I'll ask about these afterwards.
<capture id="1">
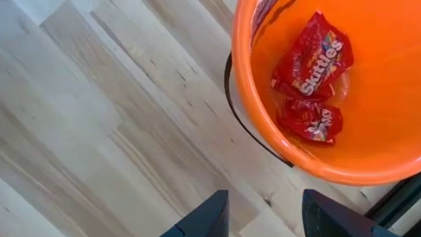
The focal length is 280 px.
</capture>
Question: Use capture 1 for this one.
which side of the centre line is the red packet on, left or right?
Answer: right

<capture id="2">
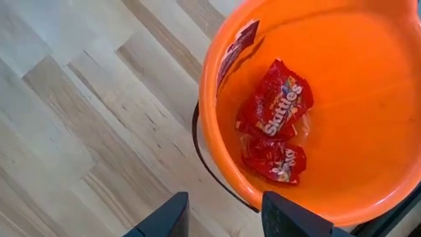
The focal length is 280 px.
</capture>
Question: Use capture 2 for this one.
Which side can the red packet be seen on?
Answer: right

